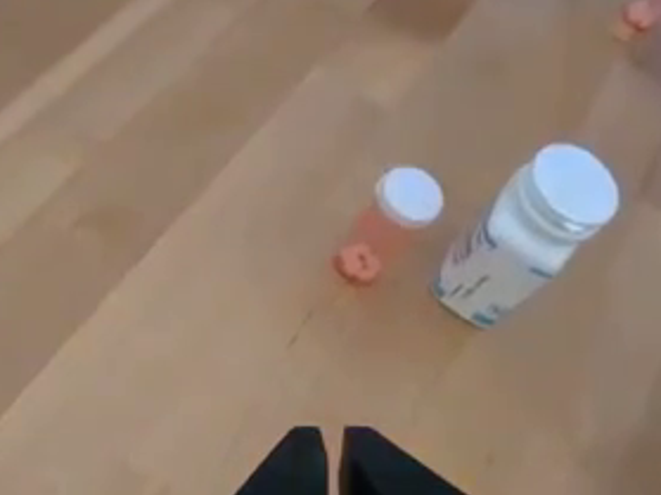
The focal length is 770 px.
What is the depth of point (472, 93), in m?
0.434
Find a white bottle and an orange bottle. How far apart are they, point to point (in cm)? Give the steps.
White bottle: pixel (557, 202), depth ≈ 29.7 cm
Orange bottle: pixel (403, 209), depth ≈ 30.5 cm
Difference across the image ≈ 5.8 cm
Depth difference = 30.5 - 29.7 = 0.8 cm
Straight-line distance = √(difference across the image² + depth difference²) = √(5.8² + 0.8²) = 5.9 cm
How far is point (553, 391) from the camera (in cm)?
36.6
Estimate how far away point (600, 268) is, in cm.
40.6
